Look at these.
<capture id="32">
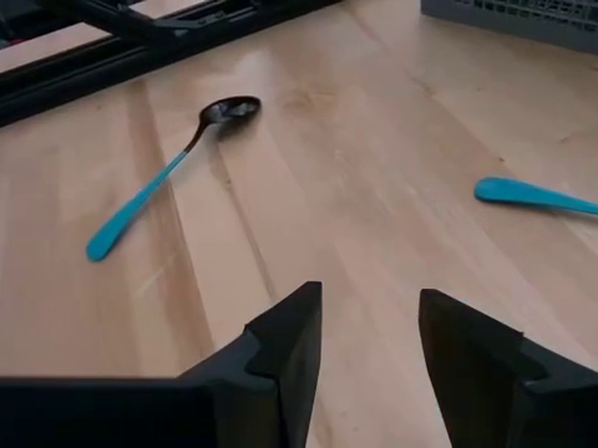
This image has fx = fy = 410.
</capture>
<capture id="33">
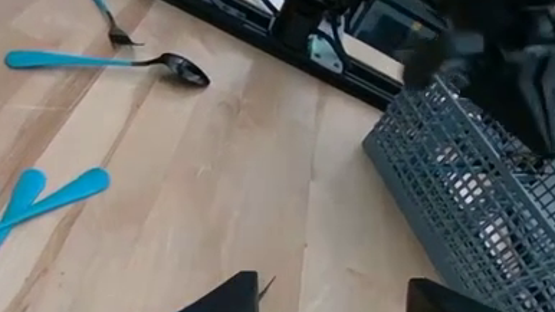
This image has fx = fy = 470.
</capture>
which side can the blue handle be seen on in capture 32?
right
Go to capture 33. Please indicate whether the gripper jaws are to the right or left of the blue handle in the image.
right
